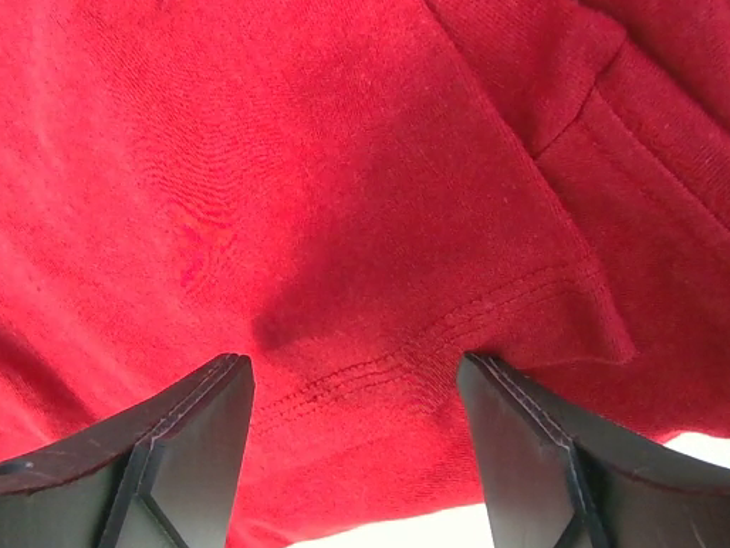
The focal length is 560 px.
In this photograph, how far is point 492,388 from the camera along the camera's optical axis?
0.119m

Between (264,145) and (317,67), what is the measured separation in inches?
0.81

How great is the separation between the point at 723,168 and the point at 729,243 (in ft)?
0.050

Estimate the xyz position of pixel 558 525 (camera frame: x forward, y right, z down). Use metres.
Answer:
(0.083, 0.030, 0.039)

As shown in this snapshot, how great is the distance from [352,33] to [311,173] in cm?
3.0

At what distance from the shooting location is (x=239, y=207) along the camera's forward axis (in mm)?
131

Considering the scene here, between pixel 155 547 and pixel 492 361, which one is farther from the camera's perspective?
pixel 492 361

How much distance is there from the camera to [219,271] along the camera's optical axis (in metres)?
0.138

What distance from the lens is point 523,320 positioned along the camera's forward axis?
123mm

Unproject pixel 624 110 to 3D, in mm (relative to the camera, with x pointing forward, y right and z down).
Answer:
(102, 47, -30)

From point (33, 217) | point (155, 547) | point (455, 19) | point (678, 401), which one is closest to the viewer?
point (155, 547)

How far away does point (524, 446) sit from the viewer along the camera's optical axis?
100mm

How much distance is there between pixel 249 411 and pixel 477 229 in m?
0.078

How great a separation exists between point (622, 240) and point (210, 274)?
0.310 feet

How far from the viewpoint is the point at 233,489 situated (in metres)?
0.131

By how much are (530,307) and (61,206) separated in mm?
122

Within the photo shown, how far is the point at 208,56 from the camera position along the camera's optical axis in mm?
119

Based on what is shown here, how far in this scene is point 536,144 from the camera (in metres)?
0.109

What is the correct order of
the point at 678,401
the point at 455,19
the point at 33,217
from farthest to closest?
1. the point at 33,217
2. the point at 678,401
3. the point at 455,19

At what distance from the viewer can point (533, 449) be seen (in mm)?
94

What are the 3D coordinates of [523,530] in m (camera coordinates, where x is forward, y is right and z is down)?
(0.101, 0.029, 0.048)

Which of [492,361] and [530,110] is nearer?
[530,110]

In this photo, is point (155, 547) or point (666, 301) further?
point (666, 301)
